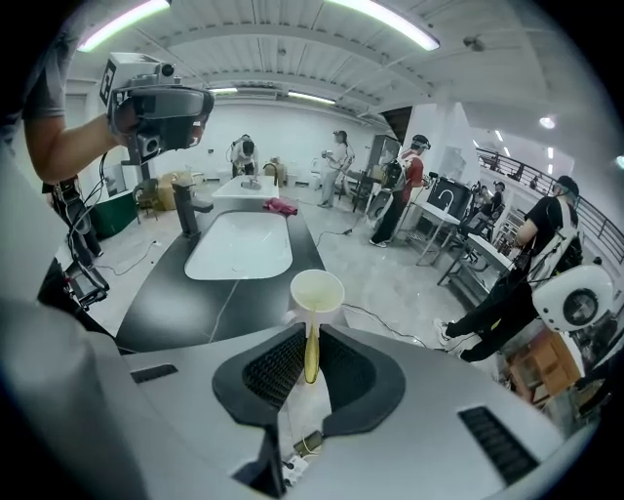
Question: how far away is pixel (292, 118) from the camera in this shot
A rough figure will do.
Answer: 3.4 meters.

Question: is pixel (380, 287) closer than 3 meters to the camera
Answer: Yes.

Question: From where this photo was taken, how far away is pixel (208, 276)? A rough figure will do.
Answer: 0.3 meters.

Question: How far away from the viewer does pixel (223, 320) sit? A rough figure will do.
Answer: 0.2 meters.

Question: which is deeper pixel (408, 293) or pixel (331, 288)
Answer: Pixel (408, 293).

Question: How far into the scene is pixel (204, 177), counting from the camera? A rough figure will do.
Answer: 3.9 meters.

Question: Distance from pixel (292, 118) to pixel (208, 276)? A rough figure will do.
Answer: 5.0 meters.

